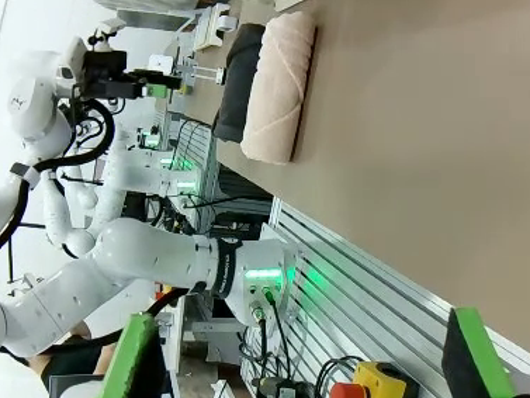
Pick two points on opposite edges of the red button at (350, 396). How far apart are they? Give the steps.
Real span ≈ 4.9 cm
Edge pixels: (329, 396), (367, 396)
Span in pixels = 367 - 329 = 38 px
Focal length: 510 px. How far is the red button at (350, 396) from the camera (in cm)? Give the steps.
Depth = focal length · real span / span in pixels = 510 · 4.9 / 38 = 65.8 cm
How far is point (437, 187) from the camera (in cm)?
42.3
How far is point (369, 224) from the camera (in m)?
0.519
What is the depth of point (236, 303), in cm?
104.8
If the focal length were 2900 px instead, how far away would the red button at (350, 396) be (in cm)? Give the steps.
Depth = focal length · real span / span in pixels = 2900 · 4.9 / 38 = 373.9 cm
